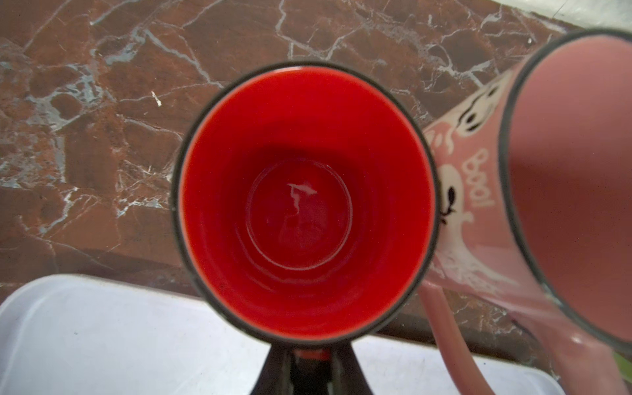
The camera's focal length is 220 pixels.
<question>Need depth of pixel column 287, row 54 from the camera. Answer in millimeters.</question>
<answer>182 millimeters</answer>
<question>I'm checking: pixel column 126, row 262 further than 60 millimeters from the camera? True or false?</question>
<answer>True</answer>
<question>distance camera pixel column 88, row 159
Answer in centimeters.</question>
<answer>15.4 centimeters</answer>
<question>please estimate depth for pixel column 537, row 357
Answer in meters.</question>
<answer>0.176 meters</answer>
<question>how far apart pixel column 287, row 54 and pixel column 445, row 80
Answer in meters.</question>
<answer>0.140 meters</answer>
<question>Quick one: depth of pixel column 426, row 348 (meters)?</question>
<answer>0.161 meters</answer>
